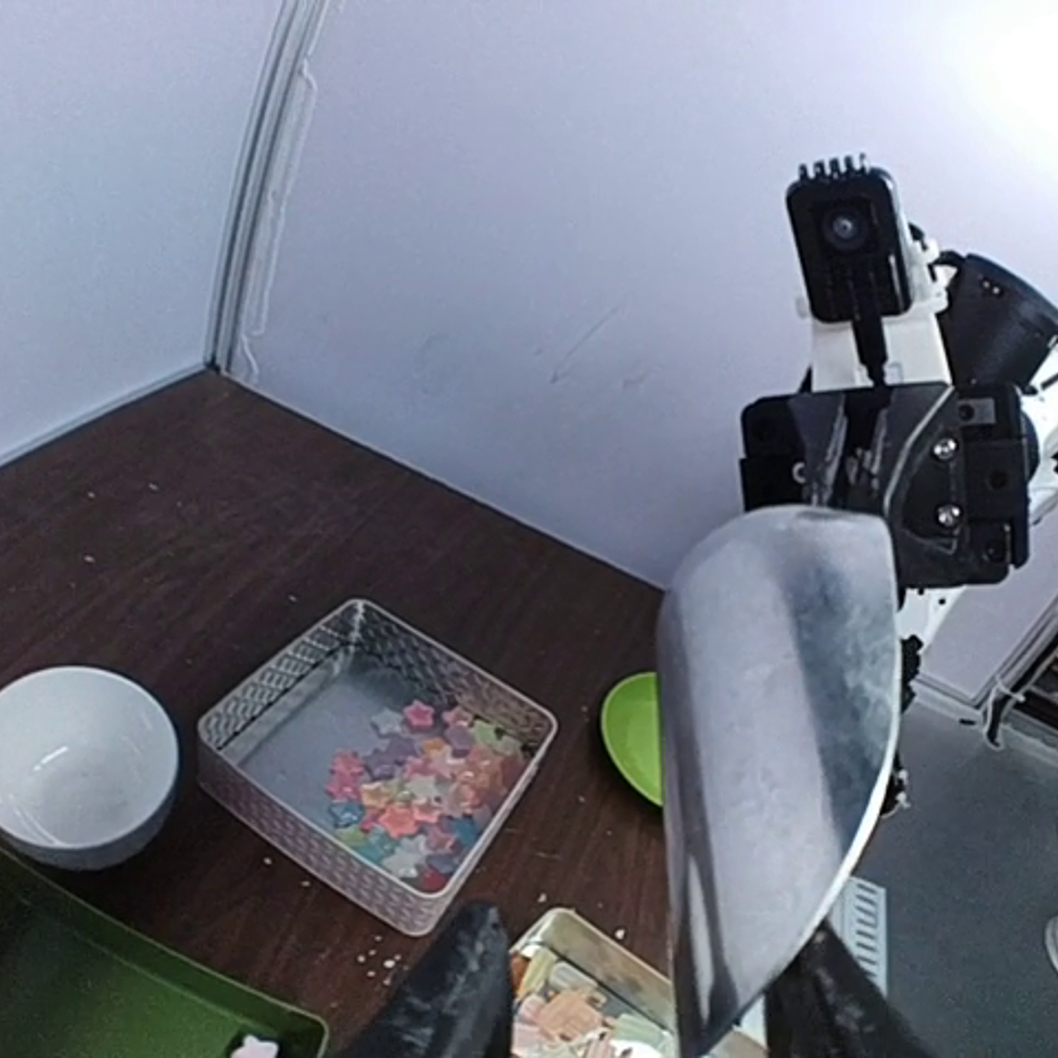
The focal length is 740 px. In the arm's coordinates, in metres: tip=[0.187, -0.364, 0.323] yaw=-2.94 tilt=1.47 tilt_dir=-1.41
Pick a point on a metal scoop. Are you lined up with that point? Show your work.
Metal scoop: at (776, 627)
Where the gripper would land, going straight down: (639, 936)
Offset right in the picture ≈ 0.012 m
Offset up in the picture ≈ 0.039 m
Picture right, in the arm's axes = (cos(yaw), sin(yaw)) = (cos(-2.94), sin(-2.94)) = (-0.980, -0.200)
Picture up, in the arm's axes = (-sin(yaw), cos(yaw)) = (0.200, -0.980)
Move = offset right × picture right + offset up × picture up = 0.012 × (-0.980, -0.200) + 0.039 × (0.200, -0.980) = (-0.004, -0.041) m
Target = tip + move = (0.187, -0.364) + (-0.004, -0.041) = (0.183, -0.405) m
Distance to move = √((-0.004)² + (-0.041)²) = 0.041 m
Lined up (within 0.02 m)? 0.041 ≥ 0.02, so no
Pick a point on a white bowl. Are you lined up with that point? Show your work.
White bowl: at (71, 750)
Where the gripper would land, going straight down: (639, 936)
Offset right in the picture ≈ -0.239 m
Offset up in the picture ≈ 0.169 m
Picture right, in the arm's axes = (cos(yaw), sin(yaw)) = (cos(-2.94), sin(-2.94)) = (-0.980, -0.200)
Picture up, in the arm's axes = (-sin(yaw), cos(yaw)) = (0.200, -0.980)
Move = offset right × picture right + offset up × picture up = -0.239 × (-0.980, -0.200) + 0.169 × (0.200, -0.980) = (0.268, -0.118) m
Target = tip + move = (0.187, -0.364) + (0.268, -0.118) = (0.455, -0.482) m
Distance to move = √(0.268² + (-0.118)²) = 0.293 m
Lined up (within 0.02 m)? 0.293 ≥ 0.02, so no
